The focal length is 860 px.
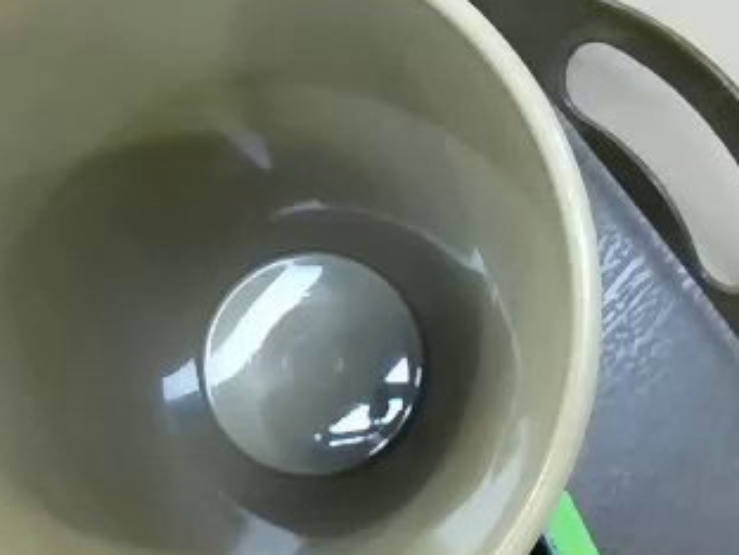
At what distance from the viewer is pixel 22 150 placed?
10.7 cm

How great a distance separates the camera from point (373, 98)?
0.359 ft

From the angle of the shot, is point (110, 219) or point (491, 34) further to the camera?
point (110, 219)

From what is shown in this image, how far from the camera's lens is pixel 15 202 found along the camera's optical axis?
11.2 cm

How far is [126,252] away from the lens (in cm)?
13.9

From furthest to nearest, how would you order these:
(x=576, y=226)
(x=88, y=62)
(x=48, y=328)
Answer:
(x=48, y=328)
(x=88, y=62)
(x=576, y=226)

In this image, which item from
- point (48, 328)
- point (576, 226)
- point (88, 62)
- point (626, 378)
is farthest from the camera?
point (626, 378)

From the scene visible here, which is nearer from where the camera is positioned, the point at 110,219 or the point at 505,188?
the point at 505,188

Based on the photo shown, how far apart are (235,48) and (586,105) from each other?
17.0 centimetres

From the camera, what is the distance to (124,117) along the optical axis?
0.12 metres

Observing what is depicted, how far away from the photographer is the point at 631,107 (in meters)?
0.25

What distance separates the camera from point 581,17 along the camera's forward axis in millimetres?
233

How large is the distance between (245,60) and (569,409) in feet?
0.21

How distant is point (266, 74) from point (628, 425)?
0.17m

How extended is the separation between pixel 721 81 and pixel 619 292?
6.7 centimetres

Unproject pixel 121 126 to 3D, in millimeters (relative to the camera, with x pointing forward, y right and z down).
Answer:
(119, -35, -22)

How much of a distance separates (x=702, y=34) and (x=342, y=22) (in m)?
0.20

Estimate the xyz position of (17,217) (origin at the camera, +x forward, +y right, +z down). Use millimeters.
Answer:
(114, -49, -8)

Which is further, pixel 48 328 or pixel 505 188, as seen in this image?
pixel 48 328

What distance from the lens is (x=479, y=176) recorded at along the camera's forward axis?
0.10 meters

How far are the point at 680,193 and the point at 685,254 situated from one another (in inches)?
0.81

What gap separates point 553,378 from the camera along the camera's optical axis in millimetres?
80

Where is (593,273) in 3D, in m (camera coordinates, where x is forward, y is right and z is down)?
(0.075, 0.020, 0.000)
